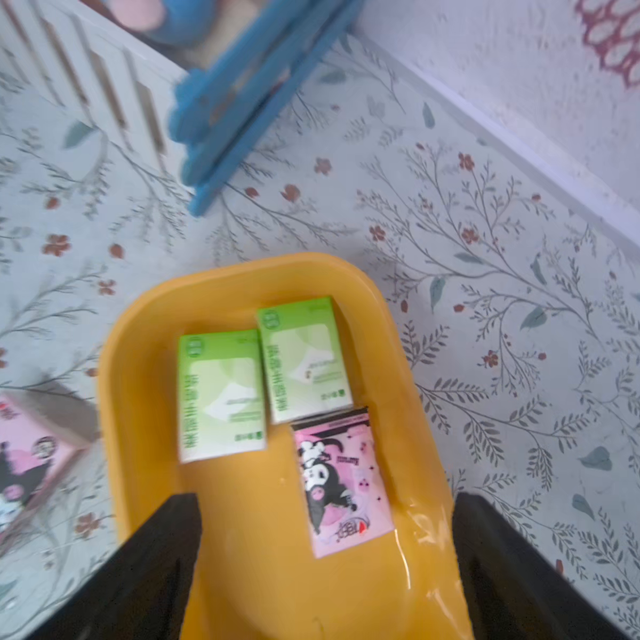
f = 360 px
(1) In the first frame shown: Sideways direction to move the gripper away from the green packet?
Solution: right
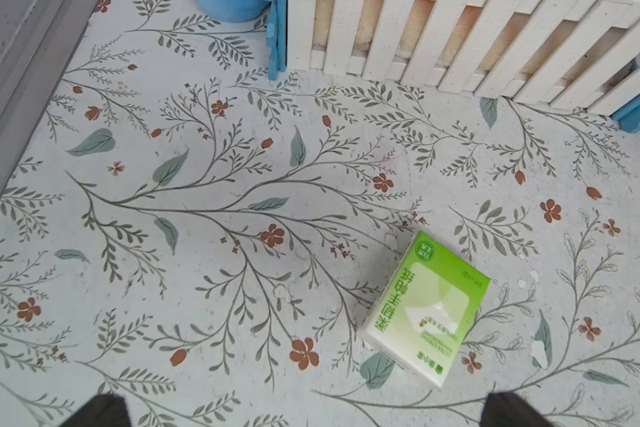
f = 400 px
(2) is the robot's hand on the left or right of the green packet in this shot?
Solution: left
